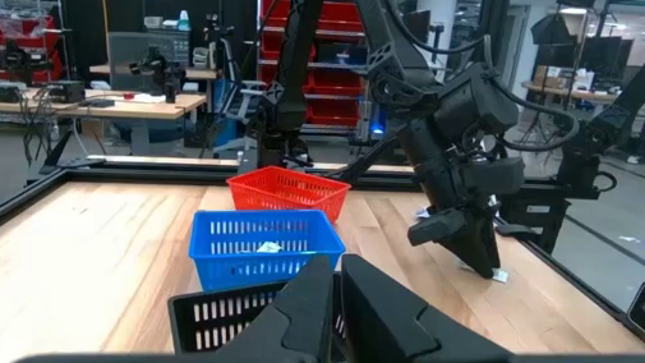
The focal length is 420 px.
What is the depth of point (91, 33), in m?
4.623
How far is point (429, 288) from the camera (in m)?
0.459
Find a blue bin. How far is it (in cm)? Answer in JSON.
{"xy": [230, 231], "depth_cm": 48.6}
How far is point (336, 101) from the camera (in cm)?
506.8
